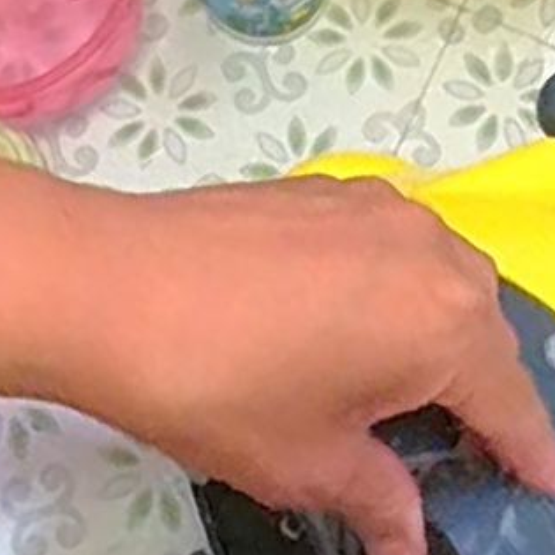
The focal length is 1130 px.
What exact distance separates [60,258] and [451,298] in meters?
0.081

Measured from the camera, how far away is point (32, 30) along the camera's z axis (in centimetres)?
72.4

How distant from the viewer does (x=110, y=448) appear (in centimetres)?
68.8

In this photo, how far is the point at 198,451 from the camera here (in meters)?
0.241

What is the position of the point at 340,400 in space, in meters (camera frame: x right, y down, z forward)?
(0.013, 0.026, 0.239)

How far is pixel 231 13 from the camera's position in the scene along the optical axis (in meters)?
0.688

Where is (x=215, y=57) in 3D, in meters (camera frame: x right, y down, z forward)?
(-0.040, -0.144, 0.730)

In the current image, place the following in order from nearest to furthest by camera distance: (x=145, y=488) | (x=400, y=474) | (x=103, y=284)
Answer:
(x=103, y=284)
(x=400, y=474)
(x=145, y=488)

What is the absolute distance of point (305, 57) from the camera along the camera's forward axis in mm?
735

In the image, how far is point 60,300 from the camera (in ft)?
0.740

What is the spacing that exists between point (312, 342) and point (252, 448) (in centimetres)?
2.7

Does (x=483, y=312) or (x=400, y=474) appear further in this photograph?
(x=400, y=474)

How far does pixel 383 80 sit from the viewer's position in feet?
2.401

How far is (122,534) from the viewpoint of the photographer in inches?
26.76

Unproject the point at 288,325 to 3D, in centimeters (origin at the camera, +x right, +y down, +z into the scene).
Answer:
(0.2, 1.0, 23.3)

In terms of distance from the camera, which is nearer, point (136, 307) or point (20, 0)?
point (136, 307)

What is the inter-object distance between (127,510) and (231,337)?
0.473 meters

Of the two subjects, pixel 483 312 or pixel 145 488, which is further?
pixel 145 488

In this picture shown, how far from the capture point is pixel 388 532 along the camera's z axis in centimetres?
27.9

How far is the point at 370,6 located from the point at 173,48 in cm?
13.5

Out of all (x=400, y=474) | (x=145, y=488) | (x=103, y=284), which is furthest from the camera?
(x=145, y=488)

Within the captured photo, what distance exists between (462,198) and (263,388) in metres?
0.240

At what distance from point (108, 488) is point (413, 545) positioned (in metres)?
0.430
